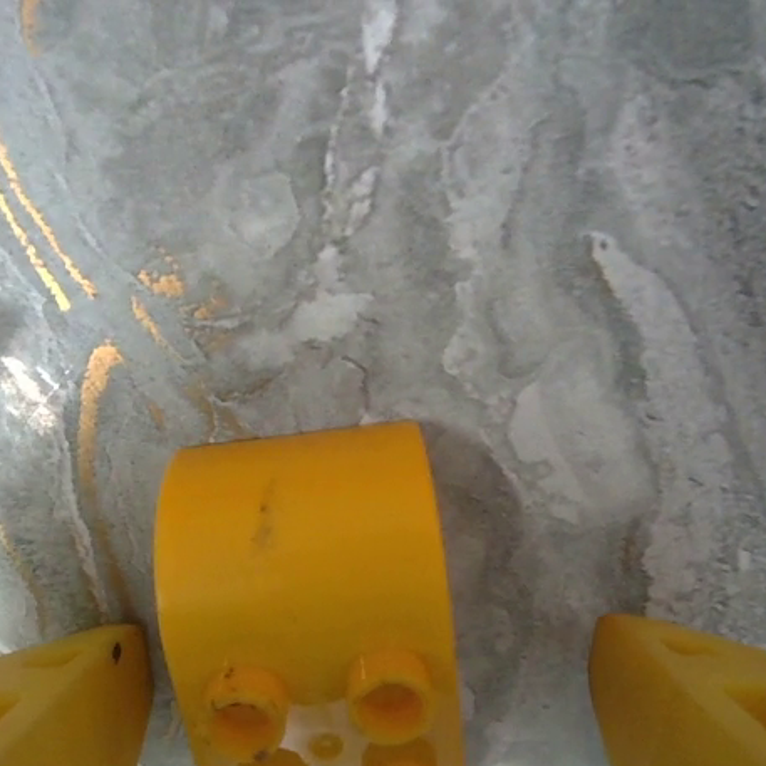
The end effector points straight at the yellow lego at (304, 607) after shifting 8 mm left and 22 mm up.
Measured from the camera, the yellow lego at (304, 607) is 70 mm away.
